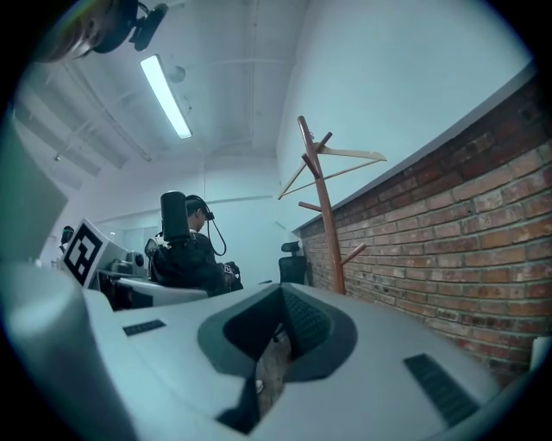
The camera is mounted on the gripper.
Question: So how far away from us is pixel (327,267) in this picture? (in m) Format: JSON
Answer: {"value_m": 1.29}

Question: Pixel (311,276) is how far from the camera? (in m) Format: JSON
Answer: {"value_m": 1.77}

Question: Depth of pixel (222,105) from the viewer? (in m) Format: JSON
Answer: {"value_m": 1.50}

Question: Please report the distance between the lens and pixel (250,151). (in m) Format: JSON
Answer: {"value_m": 2.48}

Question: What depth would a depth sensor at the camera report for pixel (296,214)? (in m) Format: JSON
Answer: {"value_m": 1.67}

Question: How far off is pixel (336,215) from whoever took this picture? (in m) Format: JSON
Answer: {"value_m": 1.05}

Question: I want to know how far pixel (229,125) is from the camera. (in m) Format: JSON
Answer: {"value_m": 1.90}

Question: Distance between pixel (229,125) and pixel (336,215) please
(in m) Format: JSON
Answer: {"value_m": 2.25}

